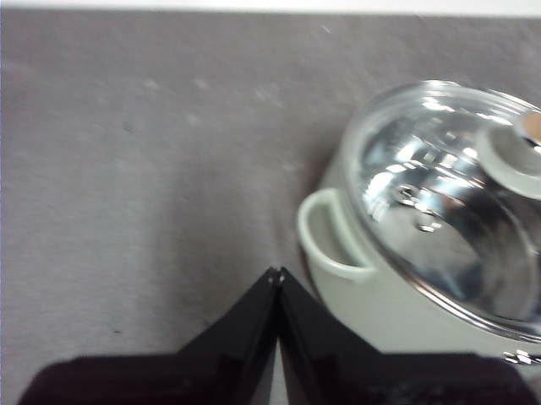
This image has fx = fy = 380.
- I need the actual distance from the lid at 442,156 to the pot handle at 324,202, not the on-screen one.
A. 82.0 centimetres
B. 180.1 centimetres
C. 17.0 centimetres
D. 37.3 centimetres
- C
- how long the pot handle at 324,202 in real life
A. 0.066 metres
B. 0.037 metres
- A
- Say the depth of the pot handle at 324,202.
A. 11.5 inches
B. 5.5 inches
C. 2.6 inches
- A
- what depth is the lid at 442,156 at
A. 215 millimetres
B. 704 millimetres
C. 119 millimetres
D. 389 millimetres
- D
